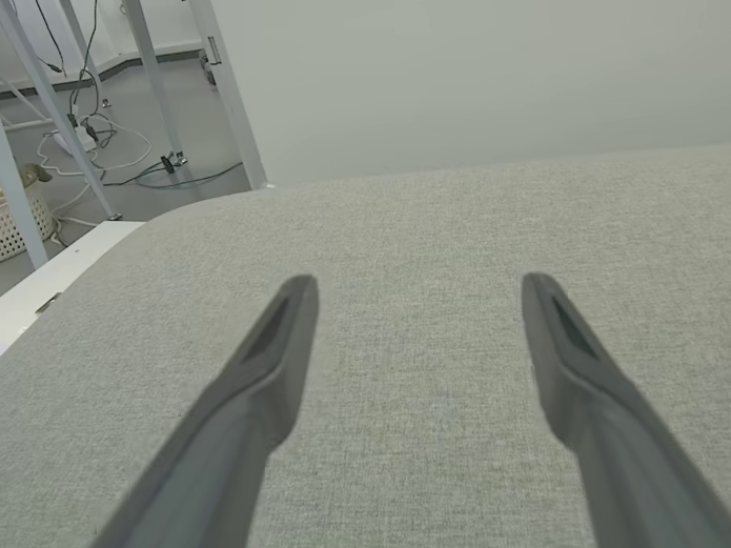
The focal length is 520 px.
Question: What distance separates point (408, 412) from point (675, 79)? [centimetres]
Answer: 56.7 centimetres

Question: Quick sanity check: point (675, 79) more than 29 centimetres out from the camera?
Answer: Yes

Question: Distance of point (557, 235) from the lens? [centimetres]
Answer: 32.1 centimetres

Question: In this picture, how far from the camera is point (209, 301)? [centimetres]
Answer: 34.7 centimetres

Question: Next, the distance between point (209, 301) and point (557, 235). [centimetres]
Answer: 23.2 centimetres

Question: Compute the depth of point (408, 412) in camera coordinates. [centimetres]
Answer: 23.8 centimetres

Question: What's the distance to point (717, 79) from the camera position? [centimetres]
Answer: 56.3 centimetres

